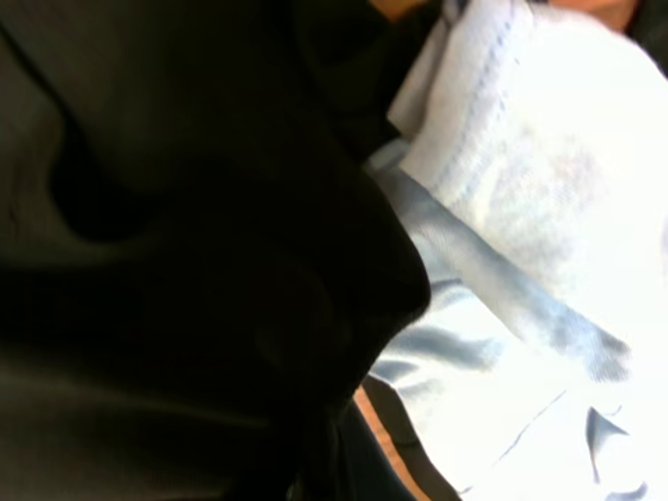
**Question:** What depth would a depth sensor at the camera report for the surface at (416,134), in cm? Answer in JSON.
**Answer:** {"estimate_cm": 9.5}

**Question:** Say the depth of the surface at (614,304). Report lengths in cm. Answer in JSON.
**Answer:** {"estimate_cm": 11.1}

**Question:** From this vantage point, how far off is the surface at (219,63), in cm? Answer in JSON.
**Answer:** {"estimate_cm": 10.8}

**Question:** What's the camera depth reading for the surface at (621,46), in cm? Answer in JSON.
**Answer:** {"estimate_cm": 10.1}

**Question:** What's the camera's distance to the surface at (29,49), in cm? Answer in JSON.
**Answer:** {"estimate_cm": 10.2}

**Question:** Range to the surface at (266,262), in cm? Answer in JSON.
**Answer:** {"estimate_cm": 12.5}

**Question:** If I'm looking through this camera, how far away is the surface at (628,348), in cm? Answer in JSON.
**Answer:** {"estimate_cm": 11.6}

